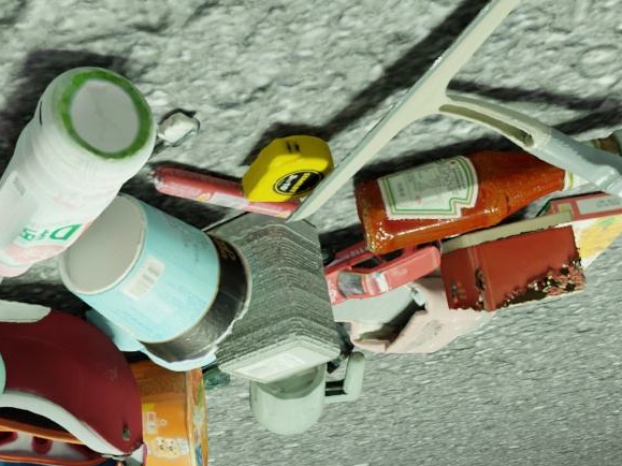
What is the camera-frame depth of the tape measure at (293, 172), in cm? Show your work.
Edges: (247, 170), (332, 169)
True size across the view ≈ 5.8 cm
Size in pixels = √((332 - 247)² + (170 - 169)²) = 85 px
Focal length ≈ 990 px
Depth = focal length · true size / size in pixels = 990 · 5.8 / 85 = 67.6 cm
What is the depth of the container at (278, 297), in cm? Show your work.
Edges: (271, 216), (271, 382)
True size across the view ≈ 13.4 cm
Size in pixels = 382 - 216 = 166 px
Depth = focal length · true size / size in pixels = 990 · 13.4 / 166 = 79.9 cm
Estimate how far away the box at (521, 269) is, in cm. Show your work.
Edges: (443, 287), (579, 255)
True size across the view ≈ 11.7 cm
Size in pixels = √((579 - 443)² + (287 - 255)²) = 140 px
Depth = focal length · true size / size in pixels = 990 · 11.7 / 140 = 82.7 cm
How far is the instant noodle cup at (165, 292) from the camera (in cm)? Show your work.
Edges: (94, 222), (230, 333)
True size across the view ≈ 13.0 cm
Size in pixels = √((230 - 94)² + (333 - 222)²) = 176 px
Depth = focal length · true size / size in pixels = 990 · 13.0 / 176 = 73.1 cm
